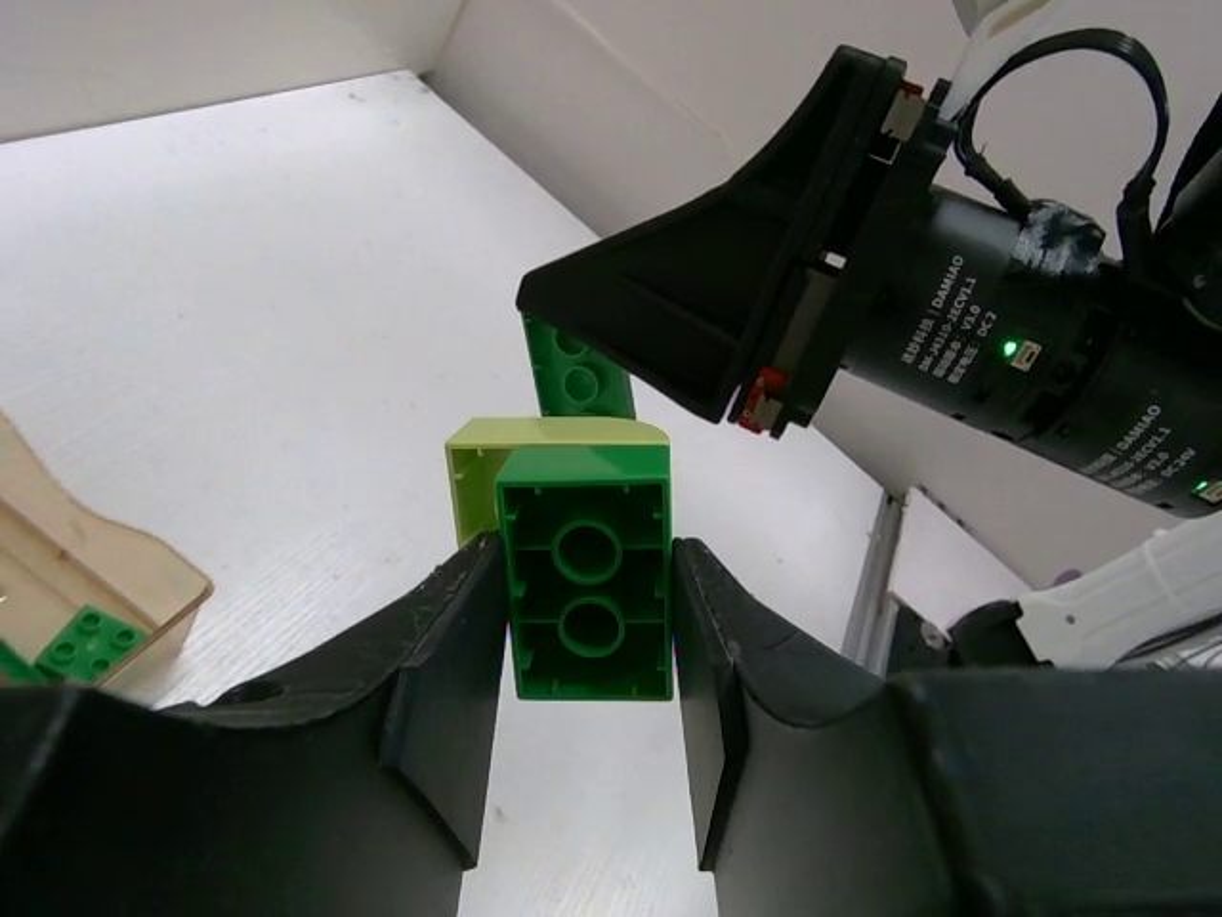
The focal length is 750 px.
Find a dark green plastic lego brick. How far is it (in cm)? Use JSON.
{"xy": [583, 507], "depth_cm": 14.1}
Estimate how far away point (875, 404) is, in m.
0.844
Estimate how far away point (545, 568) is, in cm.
14.6
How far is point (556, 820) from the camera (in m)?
0.425
